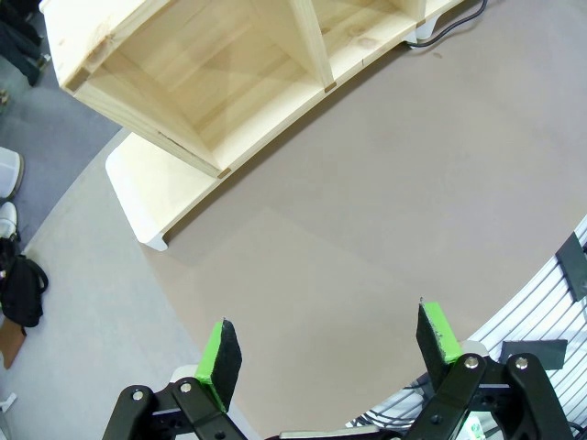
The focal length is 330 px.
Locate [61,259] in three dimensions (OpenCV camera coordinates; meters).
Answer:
(-1.365, 0.206, 1.623)

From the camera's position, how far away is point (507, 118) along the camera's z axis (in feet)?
1.397

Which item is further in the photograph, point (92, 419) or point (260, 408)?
point (92, 419)

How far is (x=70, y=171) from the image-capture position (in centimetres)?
167.8

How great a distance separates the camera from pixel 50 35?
0.211 metres

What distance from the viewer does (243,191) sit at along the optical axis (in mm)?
514

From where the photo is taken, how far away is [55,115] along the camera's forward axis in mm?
1806

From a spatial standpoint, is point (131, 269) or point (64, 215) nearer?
point (131, 269)

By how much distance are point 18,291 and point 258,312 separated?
6.373 feet

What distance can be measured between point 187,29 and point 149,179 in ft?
0.787

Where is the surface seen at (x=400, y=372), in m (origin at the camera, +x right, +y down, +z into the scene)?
(0.150, 0.207, 0.419)

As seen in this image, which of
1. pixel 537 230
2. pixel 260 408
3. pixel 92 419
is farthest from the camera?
pixel 92 419

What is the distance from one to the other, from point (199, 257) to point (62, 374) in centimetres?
183.8

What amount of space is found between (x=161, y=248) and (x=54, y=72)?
2.470 m

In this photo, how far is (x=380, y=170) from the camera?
0.467 m

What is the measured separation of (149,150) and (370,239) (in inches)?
14.87

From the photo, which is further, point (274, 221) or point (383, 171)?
point (274, 221)

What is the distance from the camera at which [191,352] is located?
4.480 ft

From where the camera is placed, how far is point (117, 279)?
149.9 centimetres

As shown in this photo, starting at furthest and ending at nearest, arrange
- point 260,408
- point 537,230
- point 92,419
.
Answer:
point 92,419, point 260,408, point 537,230

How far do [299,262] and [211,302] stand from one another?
15.5 cm

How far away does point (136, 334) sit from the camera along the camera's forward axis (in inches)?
56.72

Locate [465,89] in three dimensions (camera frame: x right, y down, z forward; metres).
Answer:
(0.273, -0.215, 0.448)
